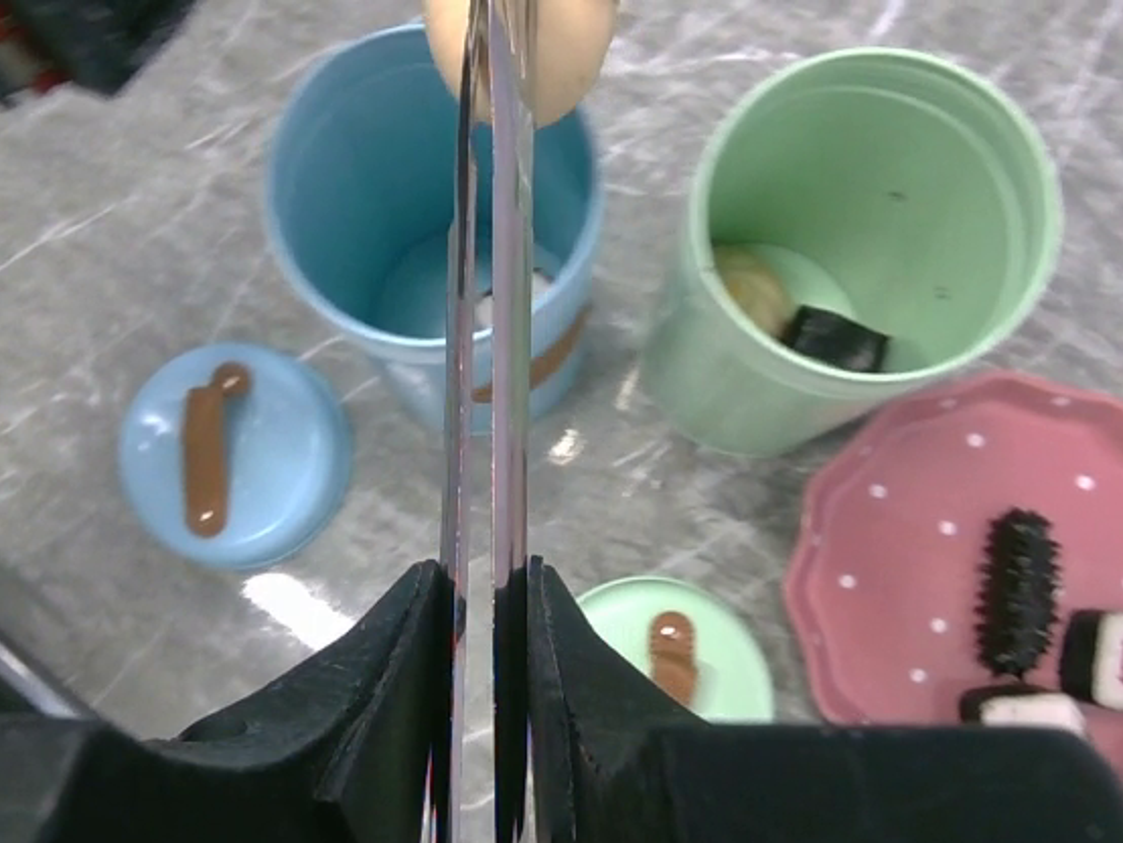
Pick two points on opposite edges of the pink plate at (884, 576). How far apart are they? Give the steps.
Real size ≈ 13.9 cm
Edge pixels: (963, 381), (963, 690)
Apparent size = 690 − 381 = 309 px
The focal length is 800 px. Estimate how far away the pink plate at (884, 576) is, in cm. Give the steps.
Distance from the camera = focal length × real size / apparent size = 800 × 13.9 / 309 = 36.0 cm
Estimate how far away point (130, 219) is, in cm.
41.3
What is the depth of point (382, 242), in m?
0.352
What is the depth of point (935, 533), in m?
0.363
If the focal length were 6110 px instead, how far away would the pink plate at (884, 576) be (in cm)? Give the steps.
Distance from the camera = focal length × real size / apparent size = 6110 × 13.9 / 309 = 274.9 cm
